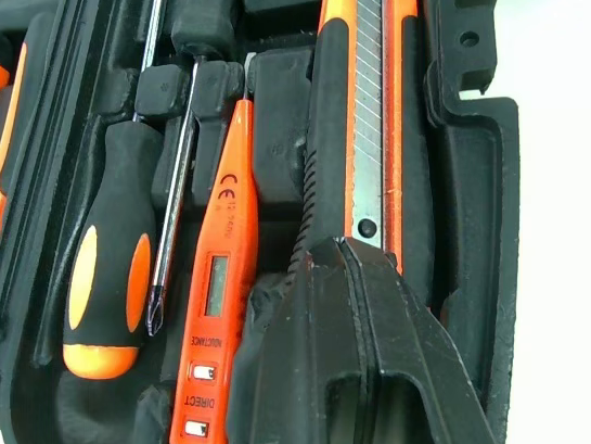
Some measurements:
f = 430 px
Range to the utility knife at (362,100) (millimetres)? 121
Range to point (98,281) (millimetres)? 130
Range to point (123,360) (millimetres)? 129
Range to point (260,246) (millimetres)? 130
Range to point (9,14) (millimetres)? 190
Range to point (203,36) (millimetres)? 147
